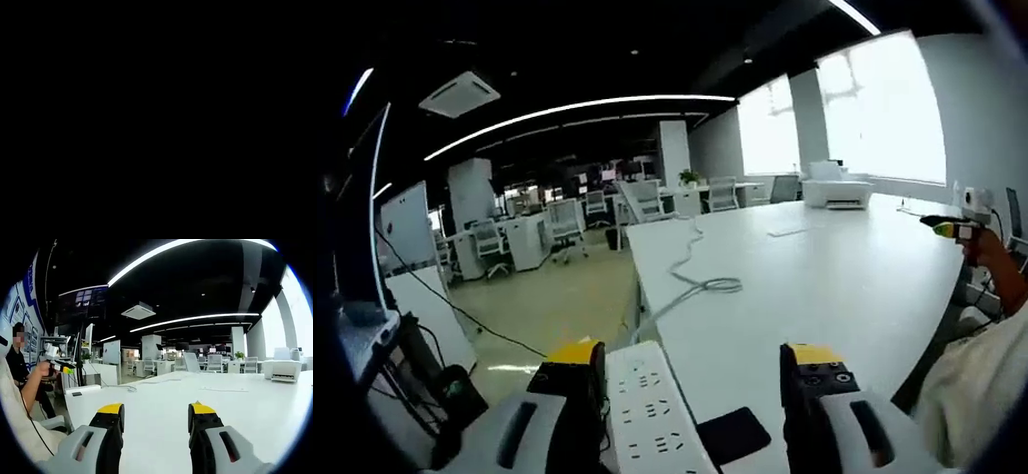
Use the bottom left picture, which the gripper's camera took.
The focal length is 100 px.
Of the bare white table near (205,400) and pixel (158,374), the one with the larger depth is pixel (158,374).
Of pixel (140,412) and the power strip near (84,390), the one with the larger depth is the power strip near (84,390).
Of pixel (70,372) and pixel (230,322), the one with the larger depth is pixel (230,322).
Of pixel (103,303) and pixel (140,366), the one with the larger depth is pixel (140,366).
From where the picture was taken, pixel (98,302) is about 70.5 centimeters away.
